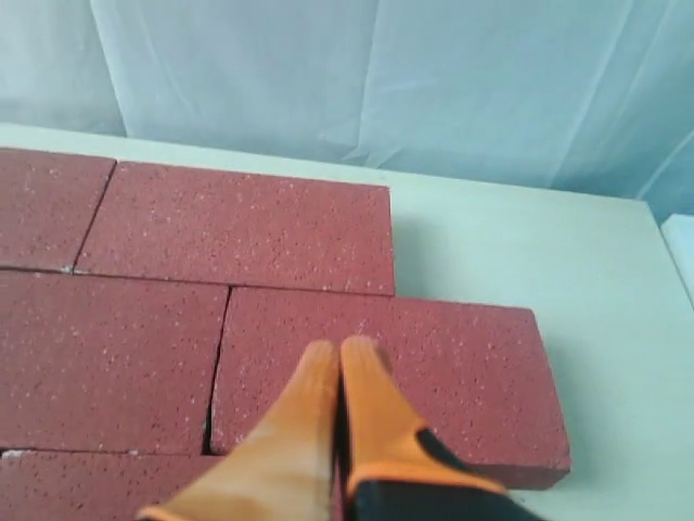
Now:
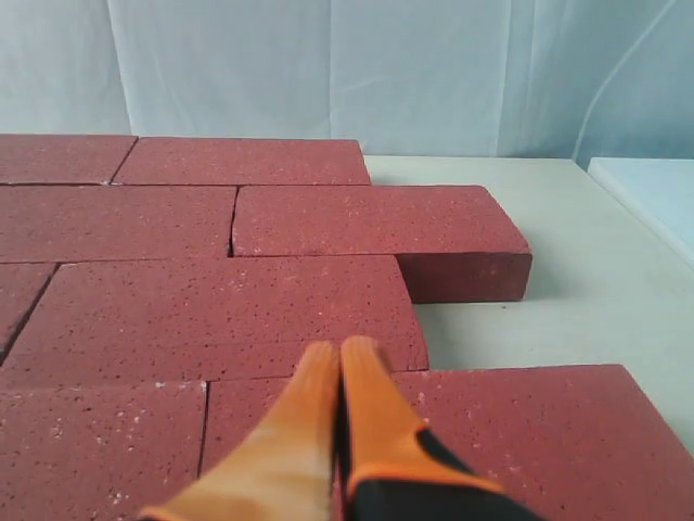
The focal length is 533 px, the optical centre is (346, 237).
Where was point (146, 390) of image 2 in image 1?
out of view
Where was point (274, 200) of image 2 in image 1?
[272, 320]
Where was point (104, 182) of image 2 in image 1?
[66, 269]
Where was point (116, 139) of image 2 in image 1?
[88, 166]
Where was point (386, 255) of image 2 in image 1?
hidden
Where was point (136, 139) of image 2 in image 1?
[112, 167]
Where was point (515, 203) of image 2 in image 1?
[566, 285]
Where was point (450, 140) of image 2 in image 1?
[505, 160]
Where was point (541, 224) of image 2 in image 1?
[591, 330]
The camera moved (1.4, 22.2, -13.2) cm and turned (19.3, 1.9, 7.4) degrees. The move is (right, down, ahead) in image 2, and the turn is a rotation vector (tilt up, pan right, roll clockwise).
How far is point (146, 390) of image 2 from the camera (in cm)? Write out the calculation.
Match in image 1: out of view, so can't triangulate
Estimated depth ≈ 28.1 cm
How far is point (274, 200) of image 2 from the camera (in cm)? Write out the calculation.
Match in image 1: (272, 320)
Lens distortion: small
Corrected for the turn = (272, 320) rotated by (-19.3, -1.9, -7.4) degrees = (269, 535)
Shift in y = 535 − 200 = 335 px
Pixels from centre = 535 − 237 = 298 px
Depth = (focal length × move down − pixels from centre × move ahead) ÷ shift = (533 × 22.2 − 298 × (-13.2)) ÷ 335 = (11832.6 − (-3933.6)) ÷ 335 = 15766.2 ÷ 335 = 47.1 cm
